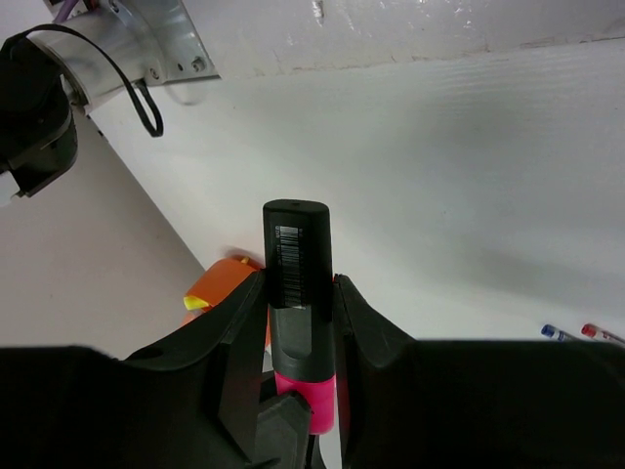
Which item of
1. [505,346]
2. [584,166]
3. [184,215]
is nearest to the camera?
[505,346]

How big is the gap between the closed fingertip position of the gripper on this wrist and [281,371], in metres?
0.040

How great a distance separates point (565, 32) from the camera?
18.1 cm

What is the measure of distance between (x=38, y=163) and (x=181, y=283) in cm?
56.8

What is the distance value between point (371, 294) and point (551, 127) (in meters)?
0.292

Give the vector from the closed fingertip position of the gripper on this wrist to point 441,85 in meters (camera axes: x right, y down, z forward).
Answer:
(0.084, -0.111, 0.086)

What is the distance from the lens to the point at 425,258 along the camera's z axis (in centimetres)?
36.4

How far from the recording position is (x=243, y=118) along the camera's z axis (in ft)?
1.174

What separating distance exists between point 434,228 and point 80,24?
13.07 inches

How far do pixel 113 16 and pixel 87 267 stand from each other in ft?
1.585

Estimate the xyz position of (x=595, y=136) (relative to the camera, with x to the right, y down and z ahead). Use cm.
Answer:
(15.4, -5.4, 20.9)

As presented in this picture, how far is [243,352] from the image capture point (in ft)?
0.298

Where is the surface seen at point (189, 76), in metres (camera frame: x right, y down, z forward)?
(-0.113, -0.142, 0.341)

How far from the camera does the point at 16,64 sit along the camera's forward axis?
26.3cm

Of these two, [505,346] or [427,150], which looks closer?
[505,346]

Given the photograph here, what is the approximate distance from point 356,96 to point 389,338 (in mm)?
226

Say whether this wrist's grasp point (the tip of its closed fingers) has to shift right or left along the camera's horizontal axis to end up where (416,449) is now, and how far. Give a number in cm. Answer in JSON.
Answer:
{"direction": "right", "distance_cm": 1.6}

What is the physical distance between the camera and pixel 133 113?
1.508 feet

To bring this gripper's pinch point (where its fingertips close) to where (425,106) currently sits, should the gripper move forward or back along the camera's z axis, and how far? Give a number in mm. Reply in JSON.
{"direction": "forward", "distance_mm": 102}

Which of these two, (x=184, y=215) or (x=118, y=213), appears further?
(x=118, y=213)

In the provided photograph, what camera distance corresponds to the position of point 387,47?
23.3 centimetres

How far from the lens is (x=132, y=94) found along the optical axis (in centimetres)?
32.9

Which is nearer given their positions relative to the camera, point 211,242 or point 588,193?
point 588,193

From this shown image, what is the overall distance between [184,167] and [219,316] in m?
0.432

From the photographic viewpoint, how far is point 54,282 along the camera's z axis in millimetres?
623

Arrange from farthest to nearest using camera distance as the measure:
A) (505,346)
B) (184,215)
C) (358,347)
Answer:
(184,215) > (358,347) > (505,346)

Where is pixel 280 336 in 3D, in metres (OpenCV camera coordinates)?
(-0.014, 0.040, 0.151)
